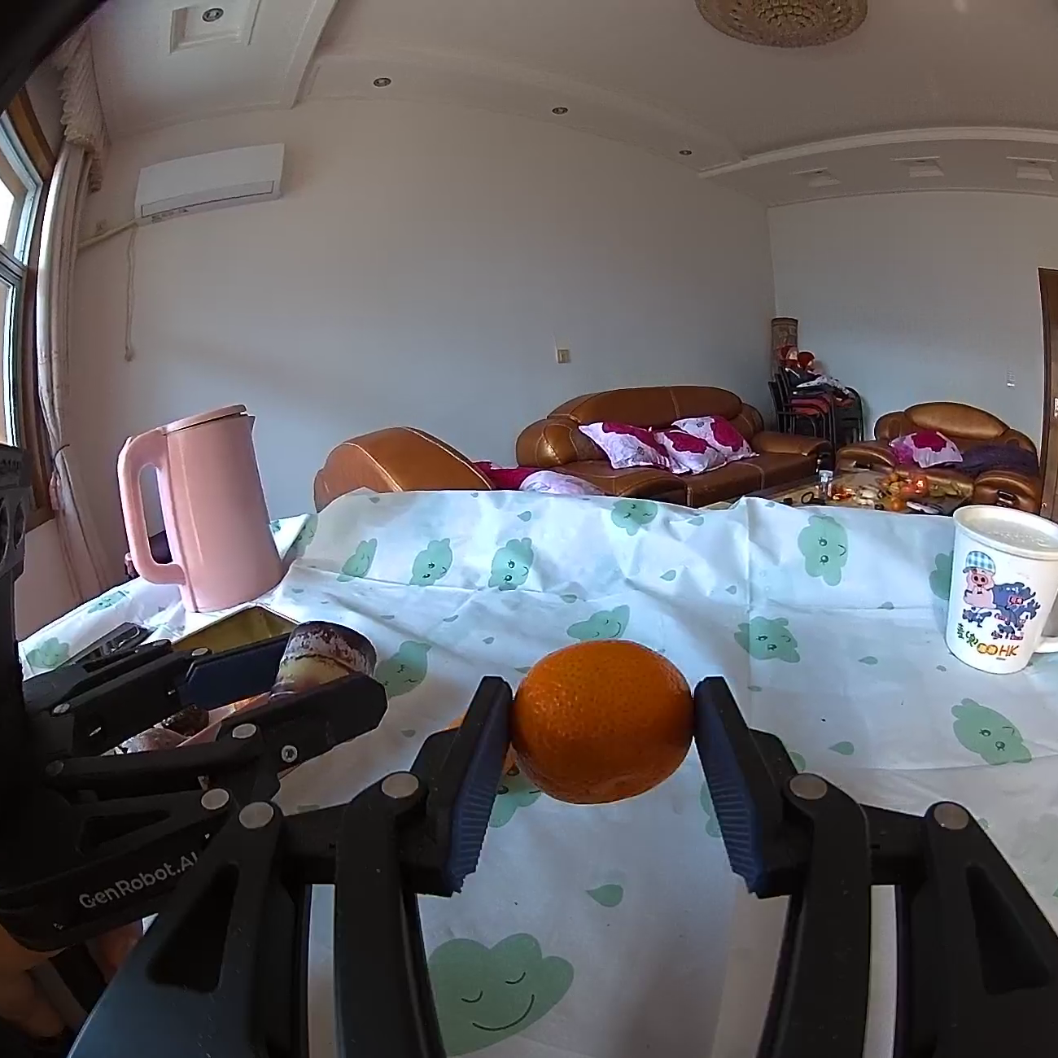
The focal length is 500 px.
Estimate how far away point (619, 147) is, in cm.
275.5
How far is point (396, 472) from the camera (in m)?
1.362
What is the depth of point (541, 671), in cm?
11.7
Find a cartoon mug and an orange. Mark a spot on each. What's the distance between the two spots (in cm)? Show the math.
Cartoon mug: pixel (1011, 563), depth: about 23.1 cm
Orange: pixel (604, 710), depth: about 10.5 cm
Gap in the image plane: about 25.5 cm
Depth gap = 23.1 - 10.5 = 12.6 cm
Straight-line distance = sqrt(gap in the image plane^2 + depth gap^2) = sqrt(25.5^2 + 12.6^2) = 28.4 cm
